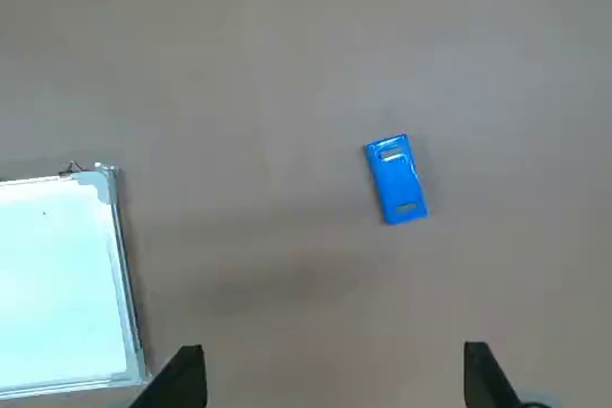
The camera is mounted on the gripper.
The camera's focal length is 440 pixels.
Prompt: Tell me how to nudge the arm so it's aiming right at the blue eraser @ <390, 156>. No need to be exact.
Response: right by 4 cm, then up by 5 cm

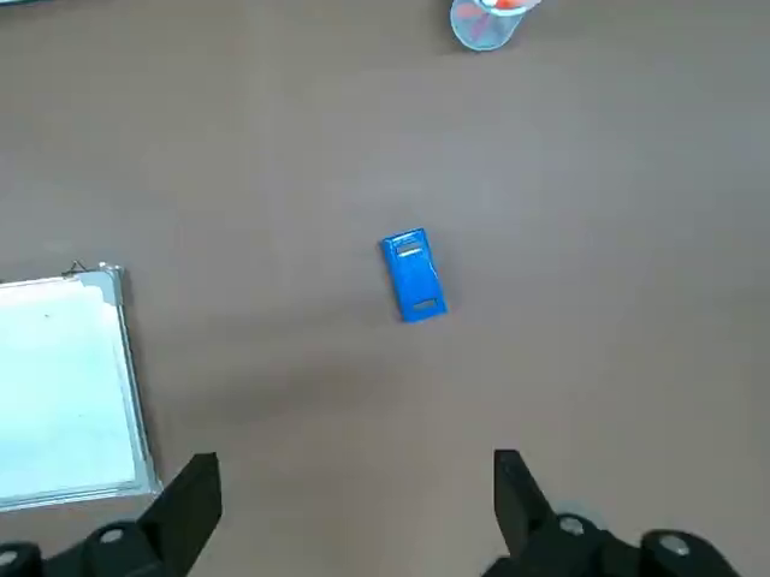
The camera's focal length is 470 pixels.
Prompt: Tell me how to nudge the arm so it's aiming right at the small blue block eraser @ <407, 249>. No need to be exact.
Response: right by 3 cm, then up by 6 cm

